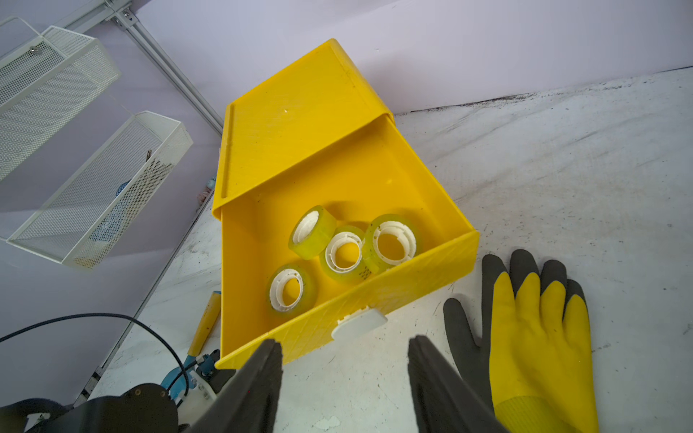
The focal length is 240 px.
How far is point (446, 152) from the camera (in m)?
0.444
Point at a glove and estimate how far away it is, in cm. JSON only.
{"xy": [528, 372], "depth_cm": 23.1}
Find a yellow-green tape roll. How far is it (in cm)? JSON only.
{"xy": [314, 230], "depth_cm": 21.5}
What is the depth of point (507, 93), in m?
0.450
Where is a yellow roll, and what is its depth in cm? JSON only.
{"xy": [388, 224], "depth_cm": 20.1}
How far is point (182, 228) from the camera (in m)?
0.702
